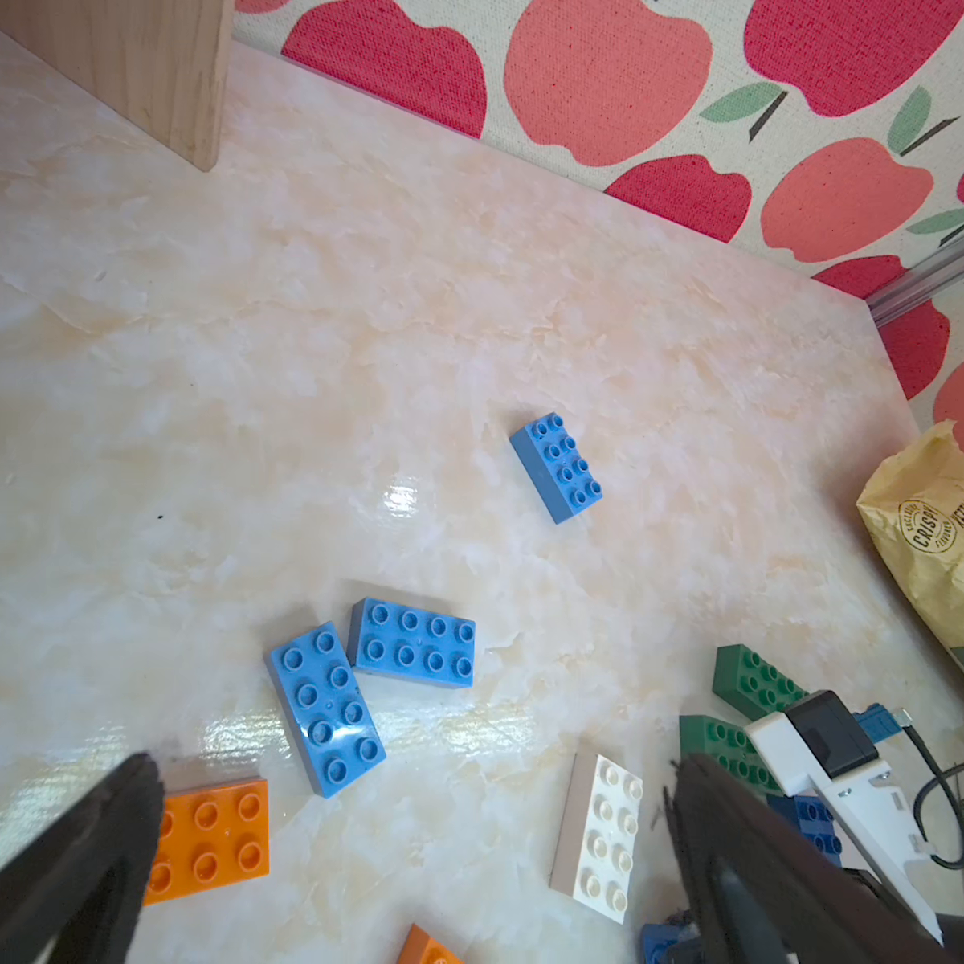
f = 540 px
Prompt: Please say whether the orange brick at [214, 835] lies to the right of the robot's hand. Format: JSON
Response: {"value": false}

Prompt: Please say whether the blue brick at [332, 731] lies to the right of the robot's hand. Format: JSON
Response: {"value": false}

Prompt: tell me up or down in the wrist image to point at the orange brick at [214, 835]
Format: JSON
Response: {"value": "down"}

